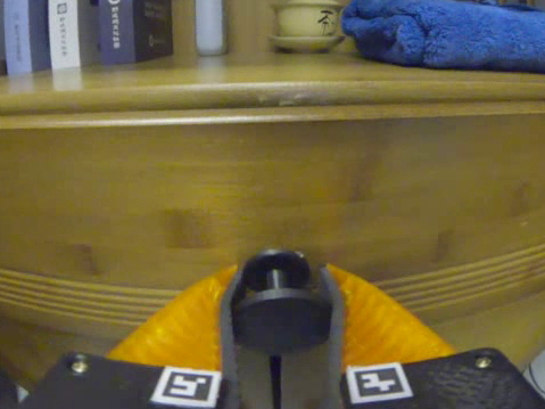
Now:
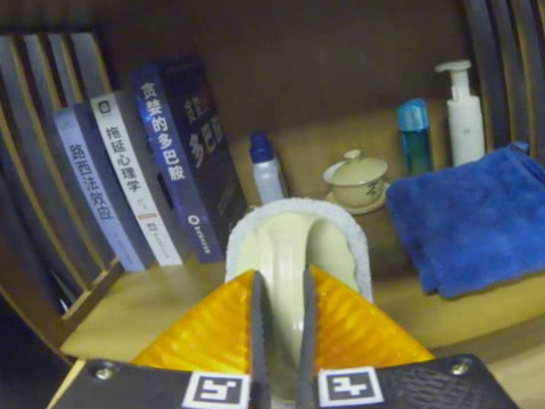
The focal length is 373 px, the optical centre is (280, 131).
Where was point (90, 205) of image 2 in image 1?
out of view
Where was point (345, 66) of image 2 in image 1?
out of view
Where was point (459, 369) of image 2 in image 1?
on the gripper
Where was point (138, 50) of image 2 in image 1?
out of view
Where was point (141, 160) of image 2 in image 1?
out of view
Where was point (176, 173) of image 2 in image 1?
out of view
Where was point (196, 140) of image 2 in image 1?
out of view
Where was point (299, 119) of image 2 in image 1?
out of view
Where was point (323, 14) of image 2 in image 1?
out of view
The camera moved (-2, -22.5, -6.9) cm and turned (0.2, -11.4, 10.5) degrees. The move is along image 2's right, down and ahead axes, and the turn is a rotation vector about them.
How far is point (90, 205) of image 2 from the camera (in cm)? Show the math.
Same point in image 1: out of view, so can't triangulate
Estimated depth ≈ 39.4 cm
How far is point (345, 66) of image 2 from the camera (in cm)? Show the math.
Same point in image 1: out of view, so can't triangulate
Estimated depth ≈ 49.6 cm
